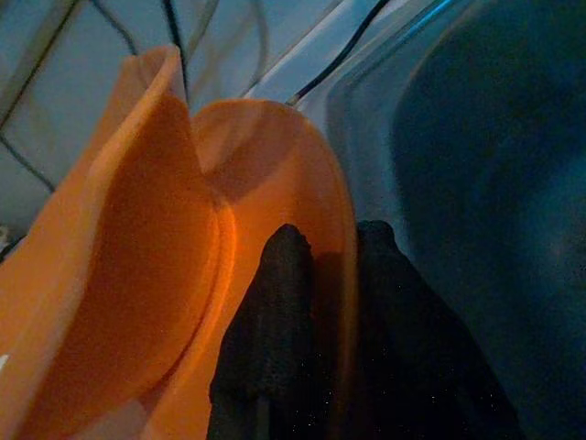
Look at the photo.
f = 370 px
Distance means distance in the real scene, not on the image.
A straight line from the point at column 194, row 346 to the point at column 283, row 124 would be eighty-five millimetres long.
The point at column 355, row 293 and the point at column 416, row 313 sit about fifteen millimetres from each other.
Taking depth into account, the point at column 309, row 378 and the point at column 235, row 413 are thirteen millimetres apart.
